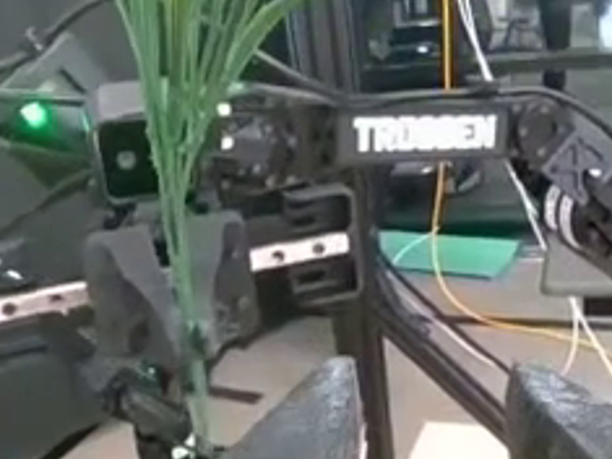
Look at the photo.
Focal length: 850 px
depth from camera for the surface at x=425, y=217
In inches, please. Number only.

150.2

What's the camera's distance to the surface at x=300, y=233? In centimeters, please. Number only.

41.4

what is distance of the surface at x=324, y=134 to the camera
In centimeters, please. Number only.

48.0

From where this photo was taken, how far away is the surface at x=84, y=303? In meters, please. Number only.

0.398

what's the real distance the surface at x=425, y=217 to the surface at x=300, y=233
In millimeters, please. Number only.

3447

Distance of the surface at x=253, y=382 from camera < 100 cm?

no

